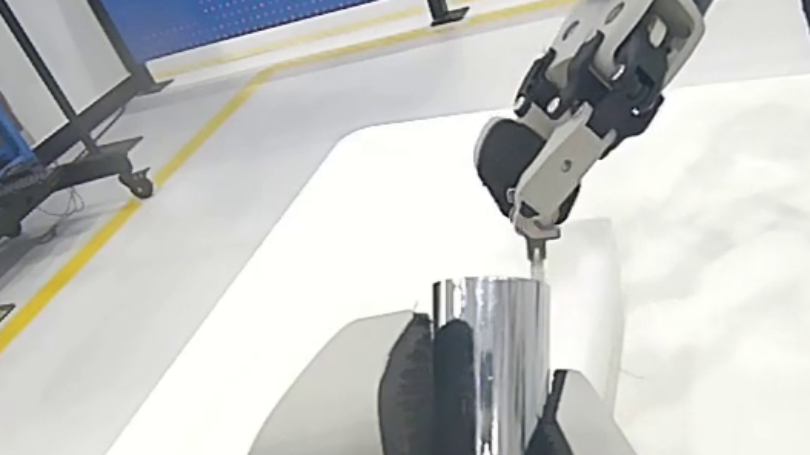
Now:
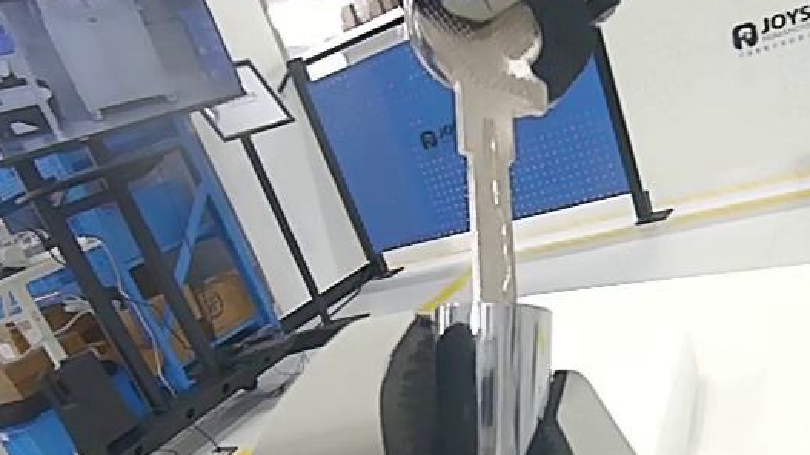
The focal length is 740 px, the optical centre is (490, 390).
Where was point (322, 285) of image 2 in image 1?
[77, 104]
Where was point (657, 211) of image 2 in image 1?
[452, 10]
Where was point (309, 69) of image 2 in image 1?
out of view
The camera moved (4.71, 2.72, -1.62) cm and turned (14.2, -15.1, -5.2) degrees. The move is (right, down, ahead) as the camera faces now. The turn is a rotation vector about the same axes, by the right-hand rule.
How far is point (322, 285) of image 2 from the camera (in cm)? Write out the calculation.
Same point in image 1: (77, 104)
Lens distortion: too large to triangulate
Estimated depth ~ 367.7 cm
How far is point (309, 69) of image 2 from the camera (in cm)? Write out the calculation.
Same point in image 1: out of view, so can't triangulate
Estimated depth ~ 367.3 cm
